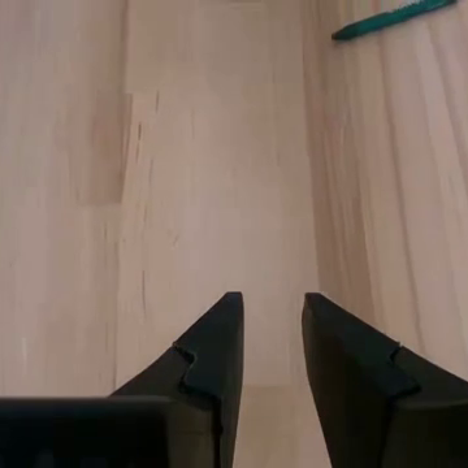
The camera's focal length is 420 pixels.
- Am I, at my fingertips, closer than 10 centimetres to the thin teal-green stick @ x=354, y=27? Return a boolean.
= false
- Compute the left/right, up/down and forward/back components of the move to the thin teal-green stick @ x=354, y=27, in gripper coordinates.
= 6.5 centimetres right; 8.6 centimetres up; 20.2 centimetres forward
